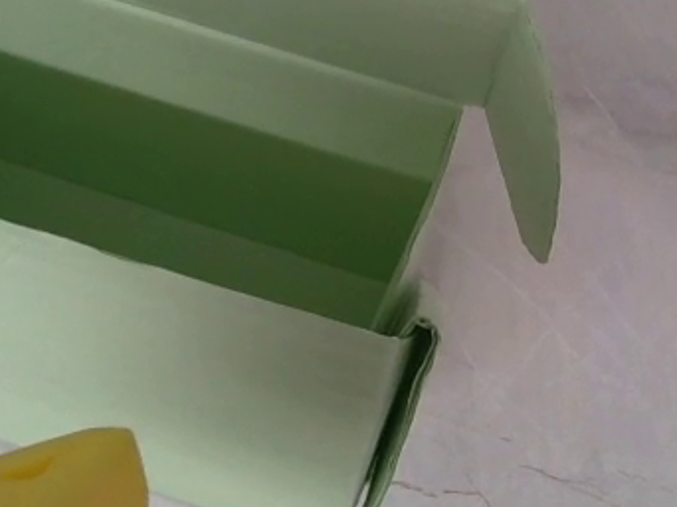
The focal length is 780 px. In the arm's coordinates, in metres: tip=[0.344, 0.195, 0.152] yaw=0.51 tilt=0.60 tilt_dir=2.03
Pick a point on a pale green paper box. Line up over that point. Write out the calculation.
Pale green paper box: at (66, 56)
Where the gripper would land: (415, 360)
Error right in the image ≈ -0.073 m
Error up in the image ≈ 0.071 m
Image right, in the arm's axes = (cos(yaw), sin(yaw)) = (cos(0.51), sin(0.51)) = (0.873, 0.488)
Image up, in the arm's axes = (-sin(yaw), cos(yaw)) = (-0.488, 0.873)
Move = error right * image right + error up * image up = -0.073 * (0.873, 0.488) + 0.071 * (-0.488, 0.873) = (-0.098, 0.026) m
New position = tip + move = (0.344, 0.195) + (-0.098, 0.026) = (0.246, 0.221) m
Length of the move = sqrt((-0.098)^2 + 0.026^2) = 0.101 m
Lined up before moving (within 0.02 m)? 0.101 >= 0.02, so no
